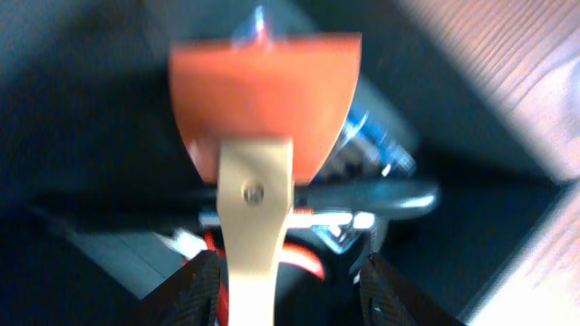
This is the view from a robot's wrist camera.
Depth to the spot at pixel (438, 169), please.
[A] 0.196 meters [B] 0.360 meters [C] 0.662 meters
A
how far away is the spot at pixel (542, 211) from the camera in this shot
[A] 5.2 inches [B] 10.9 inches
A
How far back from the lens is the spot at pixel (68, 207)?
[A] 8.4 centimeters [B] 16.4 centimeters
B
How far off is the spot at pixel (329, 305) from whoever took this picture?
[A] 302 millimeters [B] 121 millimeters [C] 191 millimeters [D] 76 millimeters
C
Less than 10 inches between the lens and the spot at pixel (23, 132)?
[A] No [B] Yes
B
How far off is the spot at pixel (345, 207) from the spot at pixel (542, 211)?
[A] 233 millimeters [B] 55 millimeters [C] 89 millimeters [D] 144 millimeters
C
